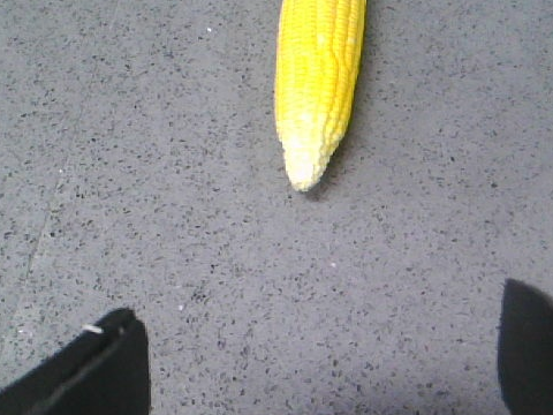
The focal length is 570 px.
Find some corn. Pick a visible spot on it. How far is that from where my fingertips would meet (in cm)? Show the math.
Where the fingertips would meet: at (331, 345), depth ≈ 11.7 cm
Corn: at (324, 6), depth ≈ 32.4 cm
Ahead = object depth - fingertip depth = 32.4 - 11.7 = 20.7 cm
Right of the fingertips ≈ 0.1 cm
Down from the fingertips ≈ -13.6 cm
Total distance = √(ahead² + right² + down²) = √(20.7² + 0.1² + (-13.6)²) = 24.8 cm
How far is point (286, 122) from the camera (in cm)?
29.7
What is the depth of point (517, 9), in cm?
39.8
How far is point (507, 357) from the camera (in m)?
0.114
